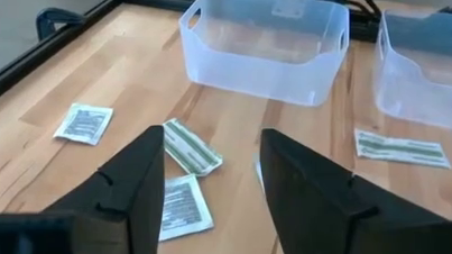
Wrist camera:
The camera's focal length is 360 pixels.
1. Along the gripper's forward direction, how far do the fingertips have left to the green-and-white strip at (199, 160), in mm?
220 mm
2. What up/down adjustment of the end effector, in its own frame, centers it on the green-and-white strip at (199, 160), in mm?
Down by 146 mm
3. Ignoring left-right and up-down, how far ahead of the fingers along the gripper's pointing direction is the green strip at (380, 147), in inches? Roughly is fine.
9 in
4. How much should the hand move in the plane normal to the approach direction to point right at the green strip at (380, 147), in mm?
Right by 195 mm, down by 140 mm
